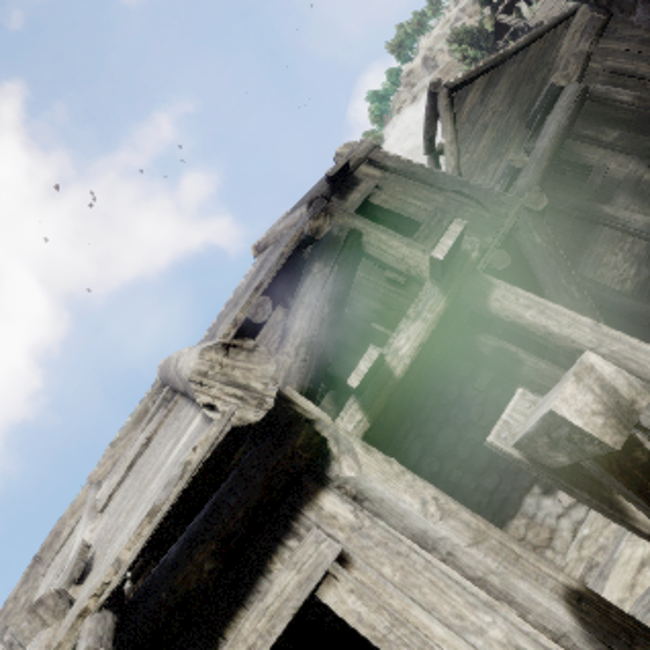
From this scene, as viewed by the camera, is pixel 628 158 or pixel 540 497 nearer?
pixel 540 497

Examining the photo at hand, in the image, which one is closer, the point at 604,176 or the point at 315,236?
the point at 315,236

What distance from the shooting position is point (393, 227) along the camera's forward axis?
1221cm

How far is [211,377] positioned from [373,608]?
172cm

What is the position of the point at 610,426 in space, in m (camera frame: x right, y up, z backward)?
(0.73, -0.27, -1.87)

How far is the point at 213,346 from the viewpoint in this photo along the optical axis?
406 cm

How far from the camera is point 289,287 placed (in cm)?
1022

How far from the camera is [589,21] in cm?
1966

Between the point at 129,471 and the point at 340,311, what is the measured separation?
303cm

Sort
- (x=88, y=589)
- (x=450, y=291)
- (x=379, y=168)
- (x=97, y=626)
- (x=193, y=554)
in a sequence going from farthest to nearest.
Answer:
(x=379, y=168), (x=450, y=291), (x=193, y=554), (x=88, y=589), (x=97, y=626)

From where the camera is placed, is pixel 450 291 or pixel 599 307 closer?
pixel 450 291

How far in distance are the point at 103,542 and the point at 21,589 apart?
508 cm

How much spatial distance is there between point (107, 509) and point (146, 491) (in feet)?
6.53

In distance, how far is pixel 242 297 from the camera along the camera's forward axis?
8.47 metres

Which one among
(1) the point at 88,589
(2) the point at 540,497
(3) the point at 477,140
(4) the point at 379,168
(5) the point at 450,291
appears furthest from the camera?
(3) the point at 477,140

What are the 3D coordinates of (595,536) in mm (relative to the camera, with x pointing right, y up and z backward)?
(3099, -2490, -8370)

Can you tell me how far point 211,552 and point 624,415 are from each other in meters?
3.15

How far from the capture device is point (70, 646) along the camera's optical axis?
364cm

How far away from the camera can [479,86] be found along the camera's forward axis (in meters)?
19.7

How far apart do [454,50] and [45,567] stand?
6355 centimetres

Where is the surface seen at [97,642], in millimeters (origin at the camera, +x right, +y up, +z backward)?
(-1217, -1683, -3329)

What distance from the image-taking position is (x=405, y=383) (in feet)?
26.4

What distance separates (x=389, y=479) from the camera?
14.3 ft
